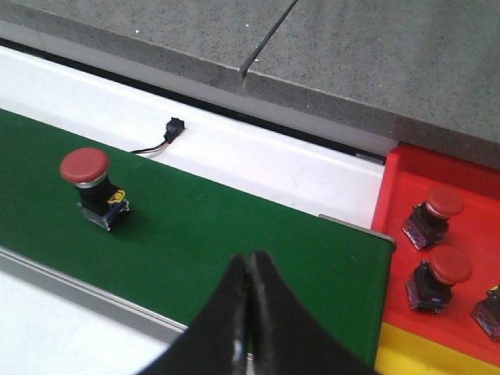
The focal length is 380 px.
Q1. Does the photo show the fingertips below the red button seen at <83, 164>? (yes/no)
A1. yes

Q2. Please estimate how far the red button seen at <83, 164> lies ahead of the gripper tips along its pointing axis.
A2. about 20.1 centimetres

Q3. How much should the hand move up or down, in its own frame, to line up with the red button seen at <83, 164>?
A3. 2.9 centimetres down

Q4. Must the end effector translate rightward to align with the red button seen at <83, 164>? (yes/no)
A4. no

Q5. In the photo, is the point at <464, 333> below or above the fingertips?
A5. below

